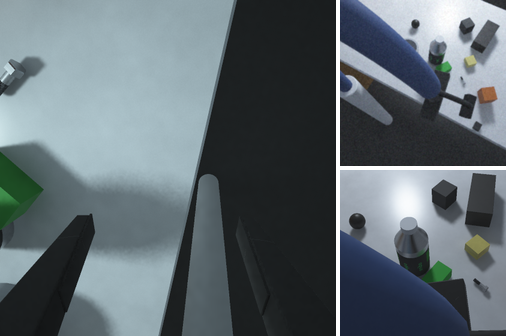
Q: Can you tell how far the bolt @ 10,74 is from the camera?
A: 19 cm
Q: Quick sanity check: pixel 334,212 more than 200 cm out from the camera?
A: No
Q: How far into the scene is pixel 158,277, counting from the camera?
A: 25 cm
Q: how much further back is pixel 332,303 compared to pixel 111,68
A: 106 cm
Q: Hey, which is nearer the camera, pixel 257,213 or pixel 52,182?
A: Pixel 52,182
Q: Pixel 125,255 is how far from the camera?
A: 24 cm
